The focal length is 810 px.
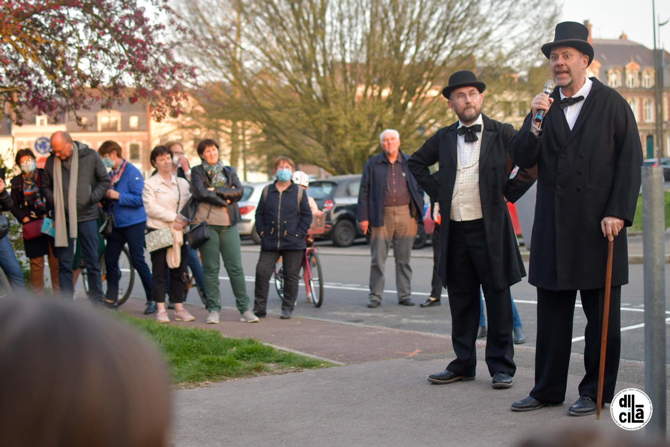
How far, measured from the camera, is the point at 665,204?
2123cm

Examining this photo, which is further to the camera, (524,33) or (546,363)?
(524,33)

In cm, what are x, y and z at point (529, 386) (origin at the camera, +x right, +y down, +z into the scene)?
(127, 107, 531)

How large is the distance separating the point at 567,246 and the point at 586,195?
30cm

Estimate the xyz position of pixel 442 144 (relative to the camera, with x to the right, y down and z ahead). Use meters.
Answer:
(0.74, -0.55, 5.59)

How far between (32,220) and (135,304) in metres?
1.99

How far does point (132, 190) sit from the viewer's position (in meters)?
9.26

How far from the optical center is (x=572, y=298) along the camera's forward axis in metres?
4.61

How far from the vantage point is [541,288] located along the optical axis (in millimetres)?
4664

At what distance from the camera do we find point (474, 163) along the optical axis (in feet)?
17.7

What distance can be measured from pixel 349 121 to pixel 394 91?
7.69 ft

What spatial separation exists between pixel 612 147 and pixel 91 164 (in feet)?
19.7

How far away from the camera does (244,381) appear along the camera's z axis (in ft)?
18.7

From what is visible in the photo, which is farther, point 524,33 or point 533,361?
point 524,33

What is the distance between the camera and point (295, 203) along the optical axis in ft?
30.0

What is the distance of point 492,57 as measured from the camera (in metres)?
28.5

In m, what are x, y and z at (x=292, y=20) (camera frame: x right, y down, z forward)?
(-1.49, -7.12, 28.36)

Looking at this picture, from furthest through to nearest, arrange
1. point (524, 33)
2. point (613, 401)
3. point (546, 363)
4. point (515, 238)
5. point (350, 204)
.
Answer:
point (524, 33) → point (350, 204) → point (515, 238) → point (546, 363) → point (613, 401)

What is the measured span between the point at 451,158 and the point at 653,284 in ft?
8.49

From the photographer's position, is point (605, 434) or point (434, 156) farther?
point (434, 156)

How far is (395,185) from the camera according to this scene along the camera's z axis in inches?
397

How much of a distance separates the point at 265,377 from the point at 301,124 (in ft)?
79.4

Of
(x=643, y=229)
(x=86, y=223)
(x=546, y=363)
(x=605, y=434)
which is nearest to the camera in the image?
(x=605, y=434)
